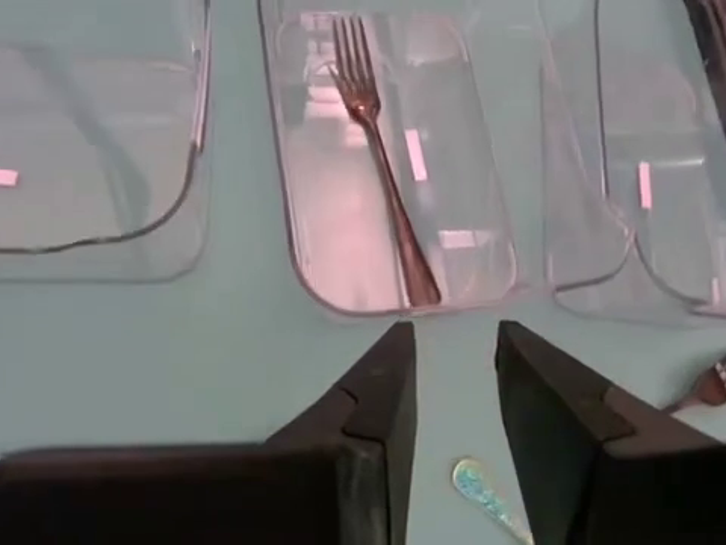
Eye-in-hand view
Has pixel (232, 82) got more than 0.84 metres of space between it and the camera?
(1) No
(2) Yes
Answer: (1)
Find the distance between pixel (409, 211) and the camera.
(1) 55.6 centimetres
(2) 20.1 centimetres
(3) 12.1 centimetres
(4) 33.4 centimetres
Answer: (4)
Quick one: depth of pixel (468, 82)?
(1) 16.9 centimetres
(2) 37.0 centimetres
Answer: (2)
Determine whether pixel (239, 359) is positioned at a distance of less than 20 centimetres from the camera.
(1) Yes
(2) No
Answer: (2)
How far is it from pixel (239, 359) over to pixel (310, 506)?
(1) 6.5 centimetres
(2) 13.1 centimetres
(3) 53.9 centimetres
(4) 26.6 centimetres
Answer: (4)
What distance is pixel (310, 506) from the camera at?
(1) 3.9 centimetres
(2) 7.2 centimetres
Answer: (1)
